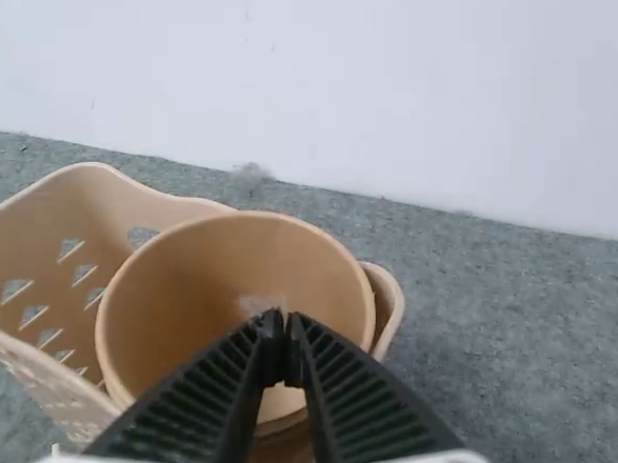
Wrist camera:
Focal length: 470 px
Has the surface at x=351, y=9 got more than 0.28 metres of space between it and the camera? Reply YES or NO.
YES
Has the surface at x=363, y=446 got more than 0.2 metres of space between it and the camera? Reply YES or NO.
NO
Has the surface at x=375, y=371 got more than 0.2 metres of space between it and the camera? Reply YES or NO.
NO
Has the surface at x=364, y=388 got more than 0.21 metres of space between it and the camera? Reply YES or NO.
NO
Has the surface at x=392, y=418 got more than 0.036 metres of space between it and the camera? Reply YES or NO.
YES
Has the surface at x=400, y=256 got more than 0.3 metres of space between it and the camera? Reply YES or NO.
YES
